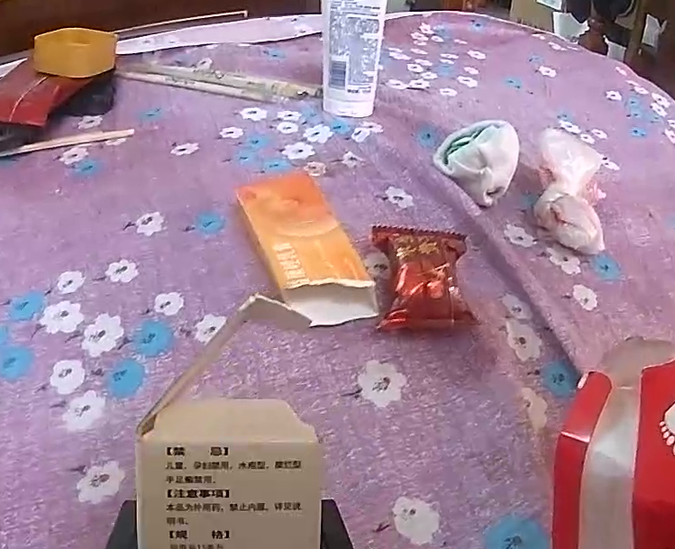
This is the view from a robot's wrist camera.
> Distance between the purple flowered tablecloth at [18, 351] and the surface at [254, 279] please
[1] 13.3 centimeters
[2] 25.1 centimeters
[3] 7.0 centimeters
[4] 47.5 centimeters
[1] 13.3 centimeters
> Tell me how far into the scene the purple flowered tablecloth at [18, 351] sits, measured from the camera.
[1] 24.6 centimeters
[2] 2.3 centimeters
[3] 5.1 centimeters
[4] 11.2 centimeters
[1] 24.6 centimeters
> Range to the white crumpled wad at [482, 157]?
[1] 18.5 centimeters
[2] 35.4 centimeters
[2] 35.4 centimeters
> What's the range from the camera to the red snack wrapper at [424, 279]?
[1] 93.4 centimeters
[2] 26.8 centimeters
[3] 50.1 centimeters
[2] 26.8 centimeters
